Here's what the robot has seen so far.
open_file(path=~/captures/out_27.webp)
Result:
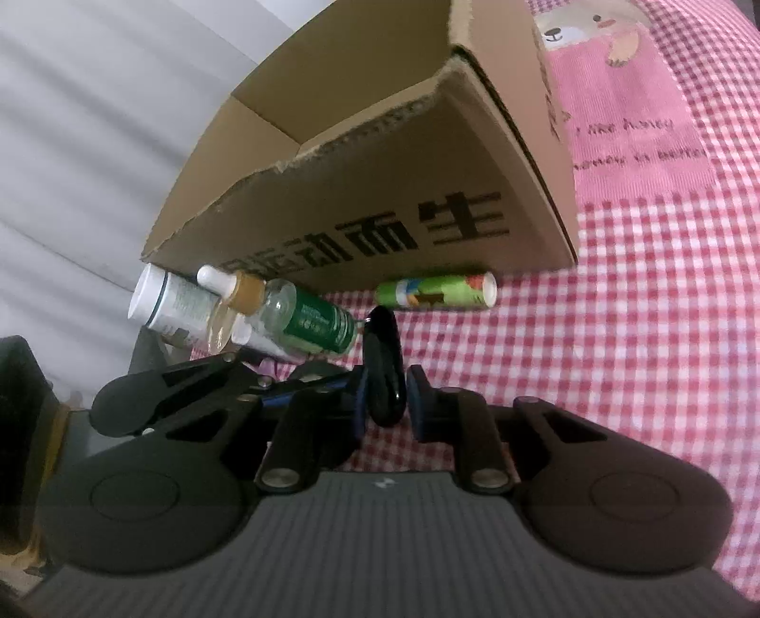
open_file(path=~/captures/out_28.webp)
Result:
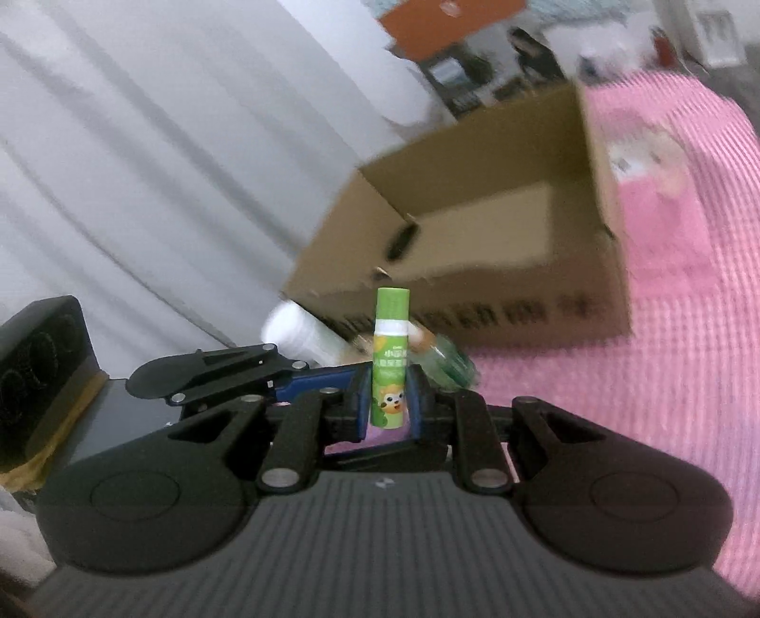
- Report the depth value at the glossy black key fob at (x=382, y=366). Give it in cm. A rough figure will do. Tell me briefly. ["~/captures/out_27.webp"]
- 13 cm.
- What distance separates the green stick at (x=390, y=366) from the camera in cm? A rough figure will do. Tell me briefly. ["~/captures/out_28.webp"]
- 12 cm from the camera.
